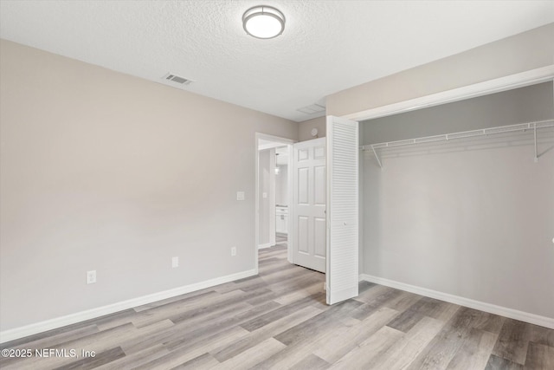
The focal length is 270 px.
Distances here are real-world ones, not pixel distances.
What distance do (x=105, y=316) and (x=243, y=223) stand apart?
6.68ft

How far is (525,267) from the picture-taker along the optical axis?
277 cm

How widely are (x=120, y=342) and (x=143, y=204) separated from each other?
1.44m

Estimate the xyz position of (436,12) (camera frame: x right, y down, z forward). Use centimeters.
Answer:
(120, -129, 204)

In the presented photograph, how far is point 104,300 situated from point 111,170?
140 cm

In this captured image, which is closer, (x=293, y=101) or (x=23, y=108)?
(x=23, y=108)

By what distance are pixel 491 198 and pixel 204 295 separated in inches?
140

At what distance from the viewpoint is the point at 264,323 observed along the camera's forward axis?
9.01ft

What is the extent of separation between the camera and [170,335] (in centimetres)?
251

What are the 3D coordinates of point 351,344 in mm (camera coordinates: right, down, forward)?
(648, 1394, 2383)

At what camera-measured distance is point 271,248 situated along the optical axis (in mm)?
6473

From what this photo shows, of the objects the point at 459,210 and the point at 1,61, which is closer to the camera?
the point at 1,61

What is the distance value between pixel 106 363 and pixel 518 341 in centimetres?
345

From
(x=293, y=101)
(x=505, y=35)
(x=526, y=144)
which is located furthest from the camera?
(x=293, y=101)

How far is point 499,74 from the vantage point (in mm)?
2385

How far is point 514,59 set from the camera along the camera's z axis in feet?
7.60

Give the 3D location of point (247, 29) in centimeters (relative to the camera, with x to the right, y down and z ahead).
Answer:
(-24, -124, 216)

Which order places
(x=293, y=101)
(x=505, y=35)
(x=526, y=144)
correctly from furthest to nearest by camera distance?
1. (x=293, y=101)
2. (x=526, y=144)
3. (x=505, y=35)

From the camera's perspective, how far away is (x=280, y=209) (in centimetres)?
854

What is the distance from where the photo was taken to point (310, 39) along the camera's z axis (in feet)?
7.88

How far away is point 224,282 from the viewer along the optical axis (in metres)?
3.96

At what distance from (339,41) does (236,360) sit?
2.82 meters
